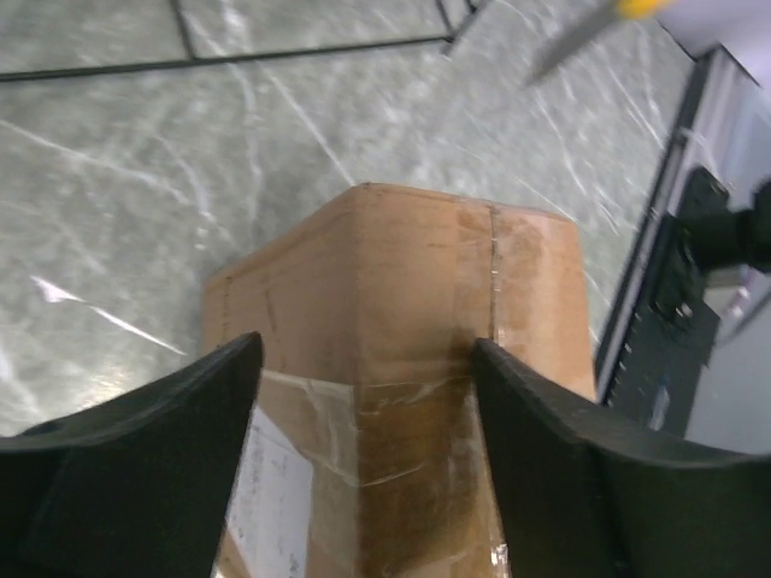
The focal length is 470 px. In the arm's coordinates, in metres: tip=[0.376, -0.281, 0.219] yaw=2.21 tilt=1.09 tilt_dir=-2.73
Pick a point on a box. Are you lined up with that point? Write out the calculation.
Box: pixel (370, 301)
Spot straight below the gripper: (365, 347)
Gap right in the image ≈ -0.006 m
Gap up in the image ≈ 0.012 m
Image right, in the arm's axes = (cos(yaw), sin(yaw)) = (cos(2.21), sin(2.21)) = (-0.597, 0.803)
Image up, in the arm's axes = (-sin(yaw), cos(yaw)) = (-0.803, -0.597)
Move = gap right × image right + gap up × image up = -0.006 × (-0.597, 0.803) + 0.012 × (-0.803, -0.597) = (-0.006, -0.012) m
New position = tip + move = (0.376, -0.281) + (-0.006, -0.012) = (0.370, -0.293) m
Length of the move = √((-0.006)² + (-0.012)²) = 0.013 m
Lined up (within 0.02 m)? 0.013 < 0.02, so yes
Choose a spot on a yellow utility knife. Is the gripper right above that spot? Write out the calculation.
Yellow utility knife: pixel (571, 45)
Spot straight below the gripper: (365, 347)
Gap right in the image ≈ 0.041 m
Gap up in the image ≈ 0.084 m
Image right, in the arm's axes = (cos(yaw), sin(yaw)) = (cos(2.21), sin(2.21)) = (-0.597, 0.803)
Image up, in the arm's axes = (-sin(yaw), cos(yaw)) = (-0.803, -0.597)
Move = gap right × image right + gap up × image up = 0.041 × (-0.597, 0.803) + 0.084 × (-0.803, -0.597) = (-0.092, -0.017) m
New position = tip + move = (0.376, -0.281) + (-0.092, -0.017) = (0.284, -0.298) m
Length of the move = √((-0.092)² + (-0.017)²) = 0.094 m
Lined up (within 0.02 m)? 0.094 ≥ 0.02, so no
